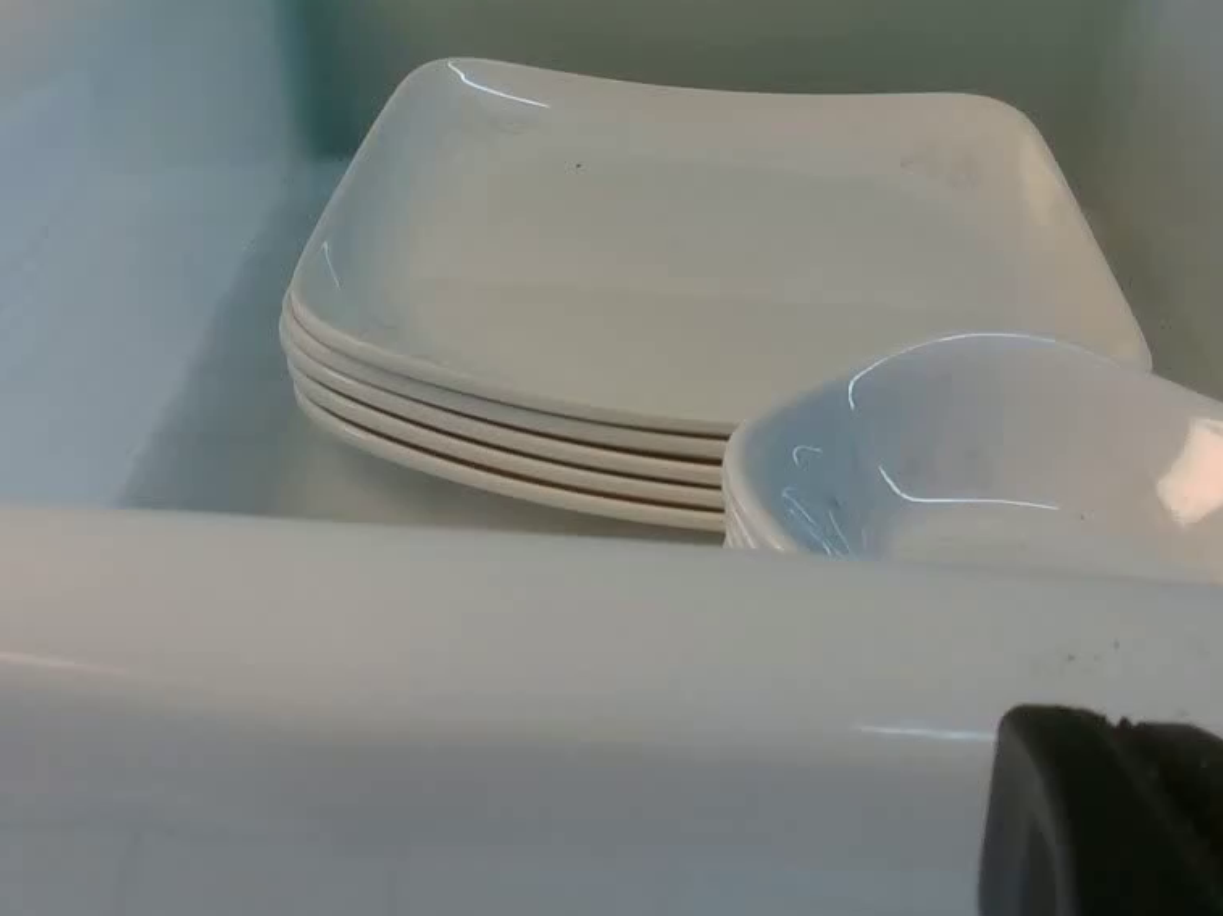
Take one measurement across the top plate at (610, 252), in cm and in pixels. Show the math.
True span ≈ 22.6 cm
Edge pixels: (318, 228), (1115, 283)
Span in pixels = √((1115 − 318)² + (283 − 228)²) = 799 px
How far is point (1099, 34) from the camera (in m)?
0.577
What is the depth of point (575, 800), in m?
0.142
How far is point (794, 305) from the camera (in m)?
0.438
